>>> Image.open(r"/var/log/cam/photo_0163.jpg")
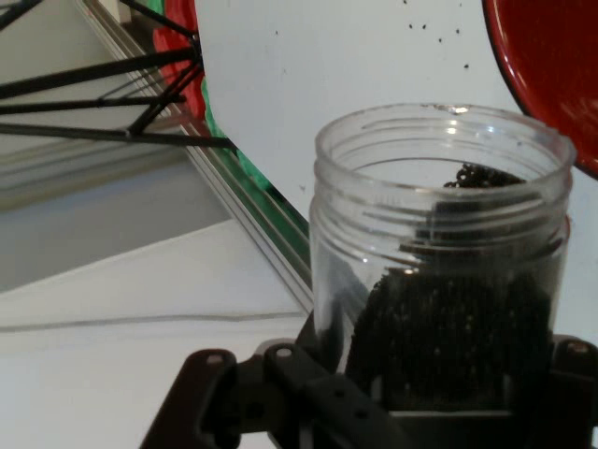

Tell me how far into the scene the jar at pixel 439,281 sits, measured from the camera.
around 11.7cm
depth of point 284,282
around 82.6cm
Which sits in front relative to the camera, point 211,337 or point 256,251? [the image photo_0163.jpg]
point 211,337
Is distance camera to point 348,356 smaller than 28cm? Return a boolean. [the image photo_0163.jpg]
true
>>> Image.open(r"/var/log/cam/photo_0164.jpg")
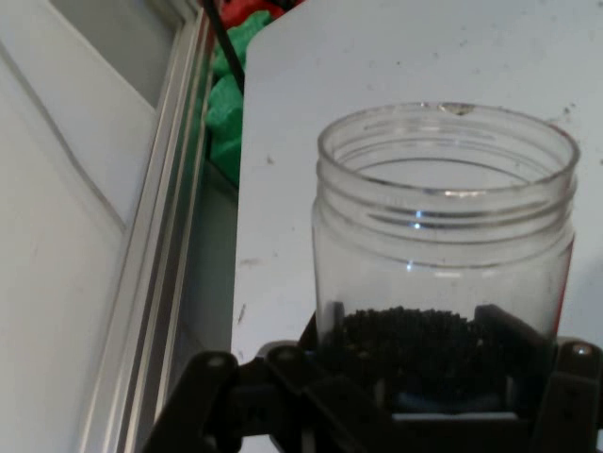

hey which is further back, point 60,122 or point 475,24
point 60,122
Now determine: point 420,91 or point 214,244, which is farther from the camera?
point 214,244
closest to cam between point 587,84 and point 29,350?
point 587,84
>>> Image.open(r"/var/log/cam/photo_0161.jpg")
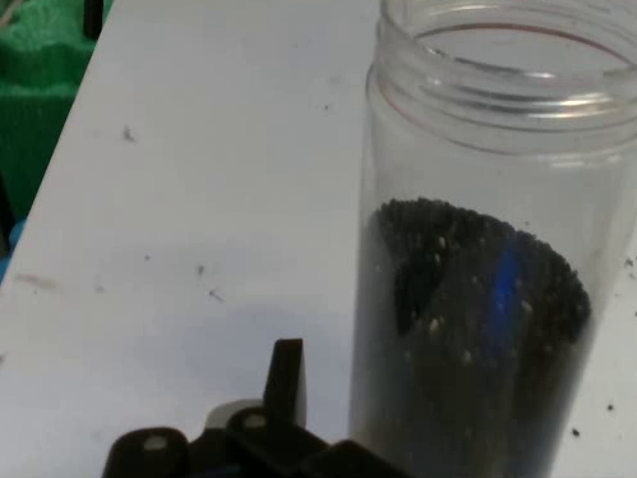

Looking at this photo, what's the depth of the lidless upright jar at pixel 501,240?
around 16.2cm
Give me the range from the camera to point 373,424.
around 21.8cm
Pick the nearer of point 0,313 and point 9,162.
point 0,313
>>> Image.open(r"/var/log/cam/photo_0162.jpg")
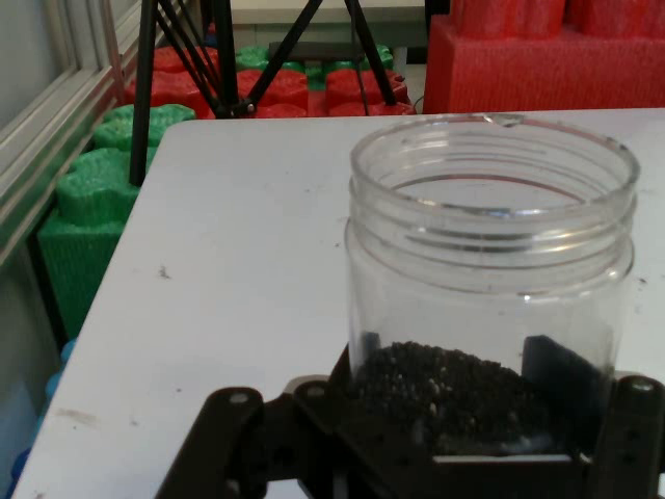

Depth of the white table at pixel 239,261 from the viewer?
around 44.4cm
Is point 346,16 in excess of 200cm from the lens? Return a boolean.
false
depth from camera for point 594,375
around 12.5cm
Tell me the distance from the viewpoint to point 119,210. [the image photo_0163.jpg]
around 103.4cm
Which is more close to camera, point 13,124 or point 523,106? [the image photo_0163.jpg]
point 523,106
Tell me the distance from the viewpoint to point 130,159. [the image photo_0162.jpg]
around 65.7cm
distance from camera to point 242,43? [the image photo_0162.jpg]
around 117.4cm
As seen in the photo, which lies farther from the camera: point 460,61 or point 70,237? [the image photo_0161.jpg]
point 70,237
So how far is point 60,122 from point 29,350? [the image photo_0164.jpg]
around 30.2cm
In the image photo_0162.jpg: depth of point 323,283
around 42.1cm
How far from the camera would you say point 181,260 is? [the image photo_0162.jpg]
around 44.5cm
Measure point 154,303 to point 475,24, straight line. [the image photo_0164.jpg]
around 41.9cm
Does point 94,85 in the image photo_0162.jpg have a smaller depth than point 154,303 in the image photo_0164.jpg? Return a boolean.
false
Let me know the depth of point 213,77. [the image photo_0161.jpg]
around 52.3cm
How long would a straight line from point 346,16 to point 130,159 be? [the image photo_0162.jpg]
around 65.3cm
